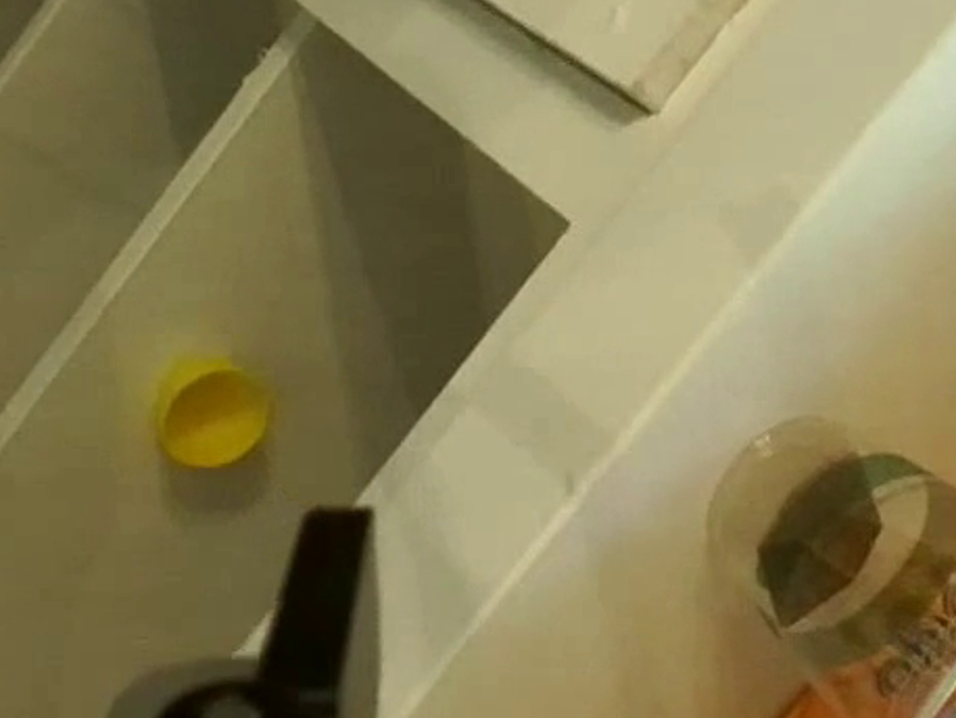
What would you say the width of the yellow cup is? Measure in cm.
6.0cm
